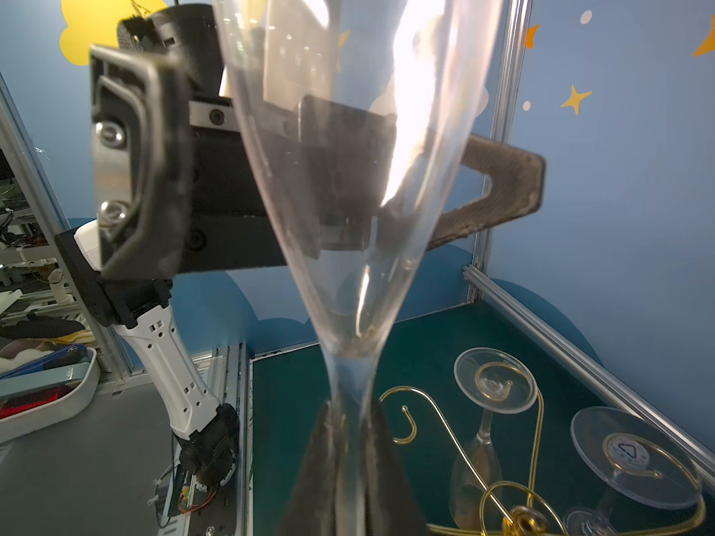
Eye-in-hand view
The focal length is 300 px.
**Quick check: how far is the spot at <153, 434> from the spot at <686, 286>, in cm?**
That's roughly 99.7 cm.

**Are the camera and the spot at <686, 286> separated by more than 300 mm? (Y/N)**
Y.

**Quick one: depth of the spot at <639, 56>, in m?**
I'd estimate 0.491 m.

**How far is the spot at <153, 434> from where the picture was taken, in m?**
Looks like 0.628 m.

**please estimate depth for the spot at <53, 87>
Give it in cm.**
Roughly 48.5 cm.

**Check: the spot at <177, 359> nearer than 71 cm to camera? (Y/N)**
Y.

